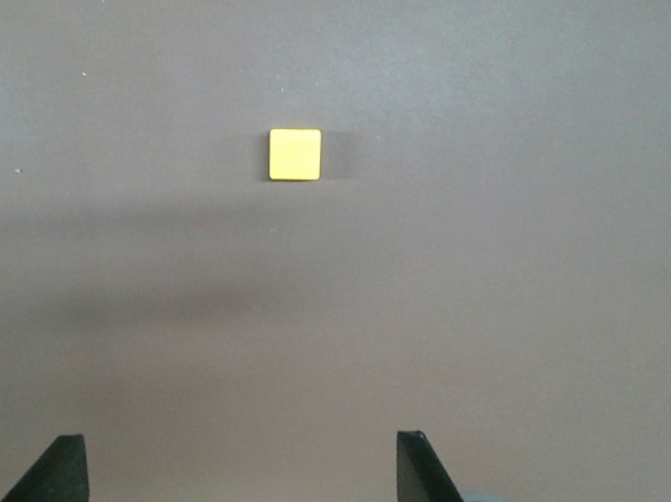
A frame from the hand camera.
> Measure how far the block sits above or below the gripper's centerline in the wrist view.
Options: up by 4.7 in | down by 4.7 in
up by 4.7 in
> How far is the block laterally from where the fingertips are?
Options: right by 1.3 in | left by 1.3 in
right by 1.3 in
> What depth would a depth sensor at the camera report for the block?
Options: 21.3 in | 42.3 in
21.3 in
